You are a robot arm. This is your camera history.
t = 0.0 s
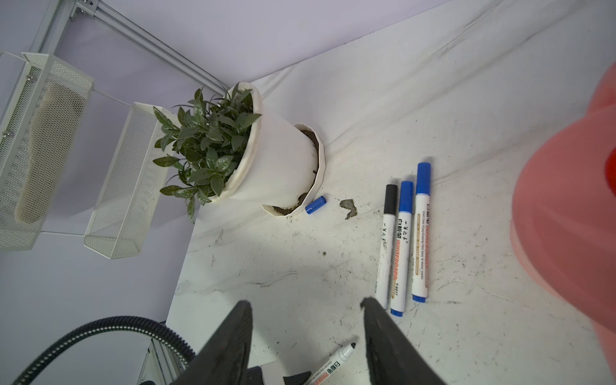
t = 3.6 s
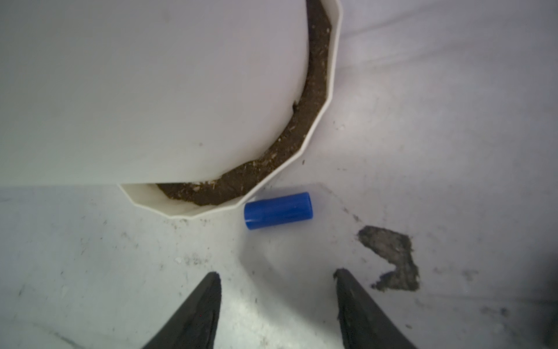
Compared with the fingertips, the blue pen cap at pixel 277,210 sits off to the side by 2mm right.
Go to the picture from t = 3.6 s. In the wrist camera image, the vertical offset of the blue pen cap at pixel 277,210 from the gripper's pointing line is 26mm up.
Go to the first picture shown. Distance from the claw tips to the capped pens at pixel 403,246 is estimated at 180mm.
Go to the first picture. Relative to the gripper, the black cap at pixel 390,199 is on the right.
